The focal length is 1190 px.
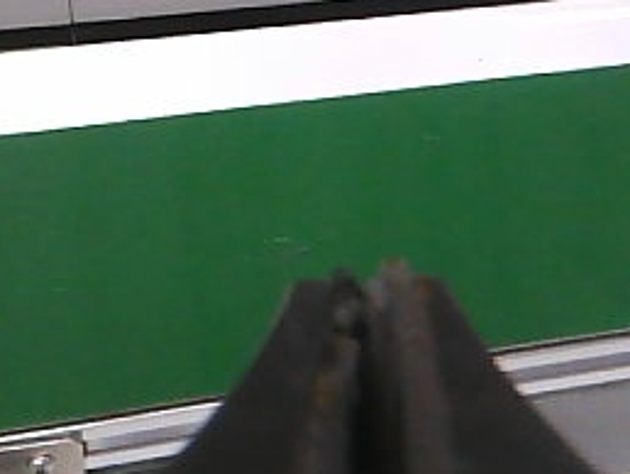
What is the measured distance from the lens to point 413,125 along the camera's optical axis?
1.578 ft

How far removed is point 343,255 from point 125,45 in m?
0.28

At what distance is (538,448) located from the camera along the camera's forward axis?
86mm

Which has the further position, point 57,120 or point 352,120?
point 57,120

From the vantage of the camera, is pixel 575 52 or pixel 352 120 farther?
pixel 575 52

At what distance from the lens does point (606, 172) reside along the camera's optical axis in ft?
1.50

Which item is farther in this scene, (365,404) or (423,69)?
(423,69)

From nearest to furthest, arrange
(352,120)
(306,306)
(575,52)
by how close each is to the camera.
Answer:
(306,306) → (352,120) → (575,52)

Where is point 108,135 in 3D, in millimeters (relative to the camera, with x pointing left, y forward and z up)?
(82, 476, 40)

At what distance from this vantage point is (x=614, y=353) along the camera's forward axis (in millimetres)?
394

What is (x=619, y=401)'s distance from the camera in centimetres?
46.5

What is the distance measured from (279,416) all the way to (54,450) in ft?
0.95

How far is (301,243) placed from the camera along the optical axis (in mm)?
429

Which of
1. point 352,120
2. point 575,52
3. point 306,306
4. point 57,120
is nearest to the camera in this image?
point 306,306

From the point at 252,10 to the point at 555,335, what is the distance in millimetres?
342

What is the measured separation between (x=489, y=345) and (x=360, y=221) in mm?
73

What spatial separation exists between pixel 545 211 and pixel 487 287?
0.05 meters

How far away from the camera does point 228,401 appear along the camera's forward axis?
94mm

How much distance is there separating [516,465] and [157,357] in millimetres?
312

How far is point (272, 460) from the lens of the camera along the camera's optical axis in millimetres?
84

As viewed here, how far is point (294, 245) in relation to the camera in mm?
428

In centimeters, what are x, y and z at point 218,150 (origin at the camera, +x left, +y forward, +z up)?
(3.8, 46.9, 3.4)

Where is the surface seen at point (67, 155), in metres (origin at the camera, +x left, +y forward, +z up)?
(0.096, 0.466, 0.032)
